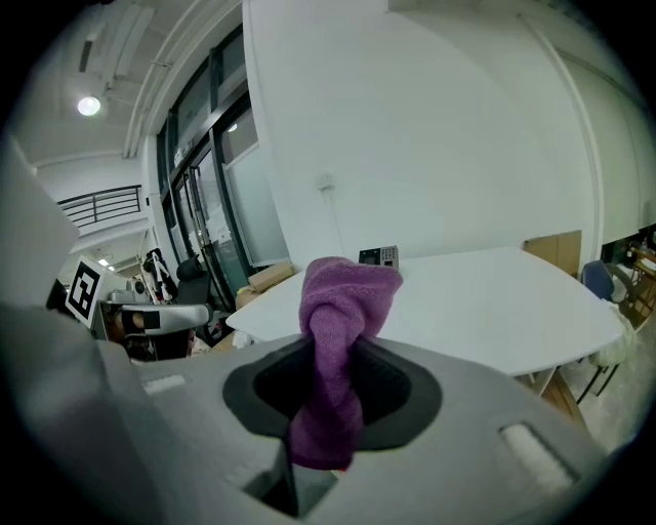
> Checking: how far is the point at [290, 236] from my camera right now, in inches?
39
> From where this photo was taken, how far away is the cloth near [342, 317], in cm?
10
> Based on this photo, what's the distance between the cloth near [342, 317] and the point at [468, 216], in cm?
90
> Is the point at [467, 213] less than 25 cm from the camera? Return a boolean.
False
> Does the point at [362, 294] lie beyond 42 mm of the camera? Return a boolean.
True
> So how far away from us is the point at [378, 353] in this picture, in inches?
3
